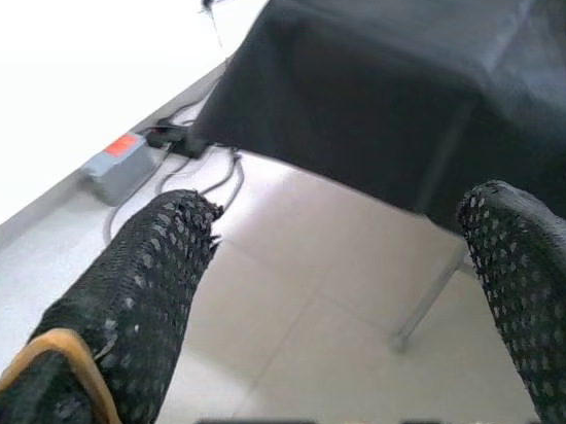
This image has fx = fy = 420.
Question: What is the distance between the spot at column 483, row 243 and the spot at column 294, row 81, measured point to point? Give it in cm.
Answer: The estimated distance from the spot at column 294, row 81 to the spot at column 483, row 243 is 20 cm.

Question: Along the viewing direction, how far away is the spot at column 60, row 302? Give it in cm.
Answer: Relative to the camera, the spot at column 60, row 302 sits at a depth of 6 cm.

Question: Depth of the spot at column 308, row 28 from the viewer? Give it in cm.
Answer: The spot at column 308, row 28 appears at a camera distance of 24 cm.

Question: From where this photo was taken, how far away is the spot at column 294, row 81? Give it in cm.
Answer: The spot at column 294, row 81 is at a depth of 26 cm.

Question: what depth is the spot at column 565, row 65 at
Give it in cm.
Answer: In this image, the depth of the spot at column 565, row 65 is roughly 21 cm.

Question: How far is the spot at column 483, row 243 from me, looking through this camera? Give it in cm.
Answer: The spot at column 483, row 243 has a depth from the camera of 9 cm.

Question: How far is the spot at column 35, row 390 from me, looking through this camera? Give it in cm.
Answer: The camera sees the spot at column 35, row 390 at a depth of 6 cm.

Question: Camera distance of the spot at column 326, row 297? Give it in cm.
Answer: The camera depth at the spot at column 326, row 297 is 92 cm.

